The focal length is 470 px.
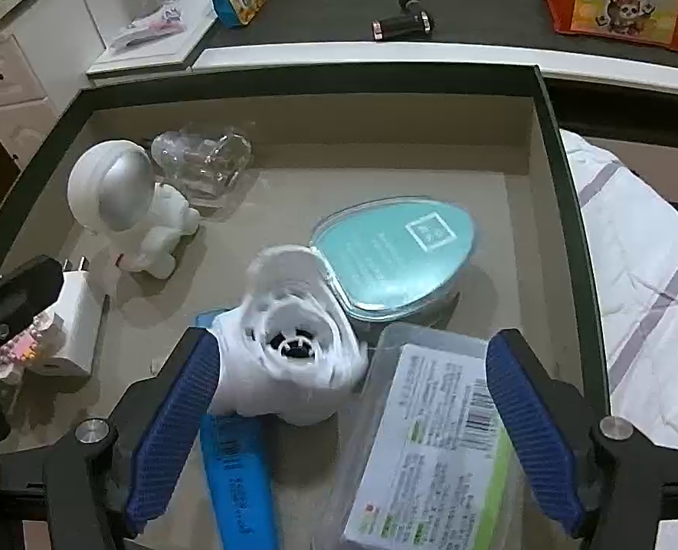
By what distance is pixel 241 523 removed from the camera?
0.15m

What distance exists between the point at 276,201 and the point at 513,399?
182 mm

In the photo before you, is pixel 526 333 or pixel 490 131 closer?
pixel 526 333

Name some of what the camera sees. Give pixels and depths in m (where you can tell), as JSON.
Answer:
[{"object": "clear packet", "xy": [429, 458]}, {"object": "teal-lidded case", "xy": [394, 255], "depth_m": 0.183}, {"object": "blue bar", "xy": [241, 493], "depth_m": 0.153}, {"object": "dark low cabinet", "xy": [475, 22], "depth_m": 0.882}, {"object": "desk", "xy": [0, 30], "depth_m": 0.690}, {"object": "white plug adapter", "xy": [287, 343], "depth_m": 0.157}]

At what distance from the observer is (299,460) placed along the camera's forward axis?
0.570ft

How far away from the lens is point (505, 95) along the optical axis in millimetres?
219

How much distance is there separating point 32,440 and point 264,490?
131 mm

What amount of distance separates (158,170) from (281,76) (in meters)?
0.09

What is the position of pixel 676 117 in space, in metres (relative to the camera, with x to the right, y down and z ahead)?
(0.715, -0.310, 0.771)

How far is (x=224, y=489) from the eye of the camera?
154 mm

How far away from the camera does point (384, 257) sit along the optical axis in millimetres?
183

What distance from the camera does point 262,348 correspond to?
0.15 meters

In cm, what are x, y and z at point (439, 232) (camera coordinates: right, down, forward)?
(4.0, -1.7, 18.7)

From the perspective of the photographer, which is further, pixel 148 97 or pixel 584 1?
pixel 584 1

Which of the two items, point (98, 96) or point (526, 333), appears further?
point (98, 96)

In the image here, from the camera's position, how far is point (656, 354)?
174 millimetres

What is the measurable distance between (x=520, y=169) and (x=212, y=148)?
0.555 feet

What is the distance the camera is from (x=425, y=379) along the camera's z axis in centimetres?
15.5
